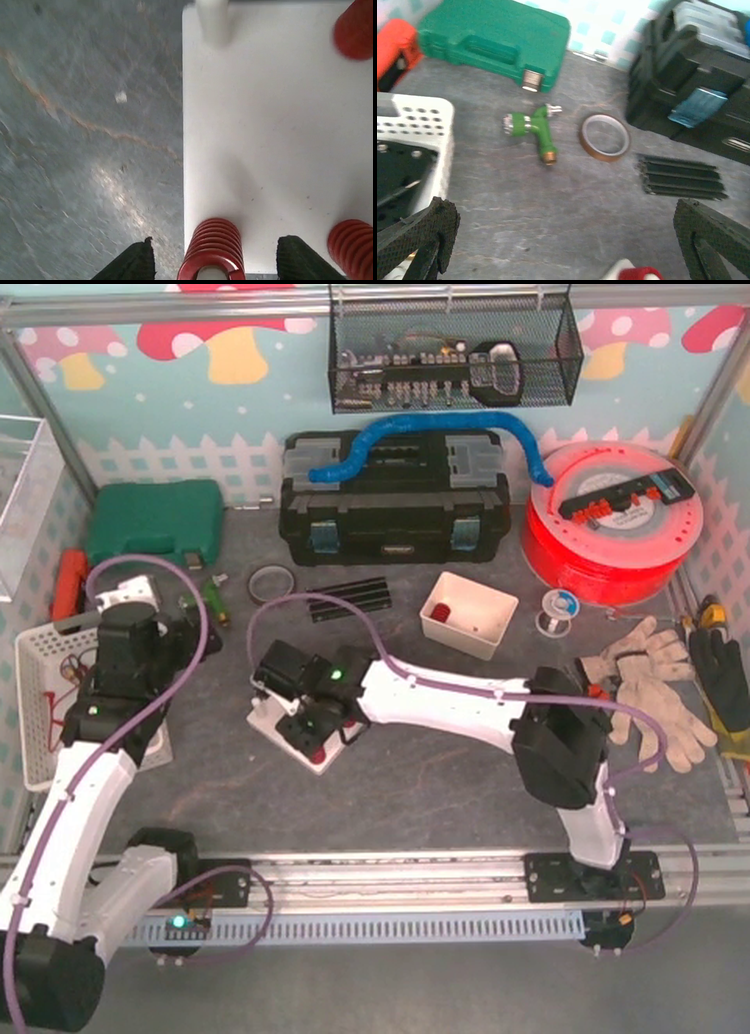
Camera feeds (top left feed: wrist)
hey which is nearer the gripper tips, the white base plate near [287, 129] or the red large spring near [211, 273]? Tell me briefly.
Answer:
Go with the red large spring.
